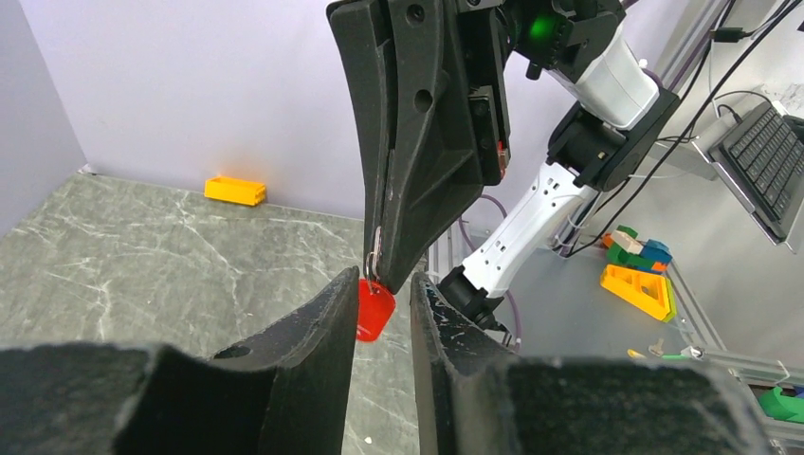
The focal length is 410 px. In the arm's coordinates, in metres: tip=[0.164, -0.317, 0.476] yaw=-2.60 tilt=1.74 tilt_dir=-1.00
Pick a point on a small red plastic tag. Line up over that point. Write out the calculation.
Small red plastic tag: at (374, 308)
Going straight down, the gripper lands: below the image
Error right in the image ≈ 0.000 m
Error up in the image ≈ 0.009 m
Image right, in the arm's axes = (cos(yaw), sin(yaw)) = (cos(-2.60), sin(-2.60)) = (-0.857, -0.516)
Image up, in the arm's axes = (-sin(yaw), cos(yaw)) = (0.516, -0.857)
Move = error right × image right + error up × image up = 0.000 × (-0.857, -0.516) + 0.009 × (0.516, -0.857) = (0.005, -0.008) m
Goal = tip + move = (0.164, -0.317) + (0.005, -0.008) = (0.169, -0.325) m
Length of the move = √(0.005² + (-0.008)²) = 0.009 m
Lined up already (within 0.02 m)? 0.009 < 0.02, so yes
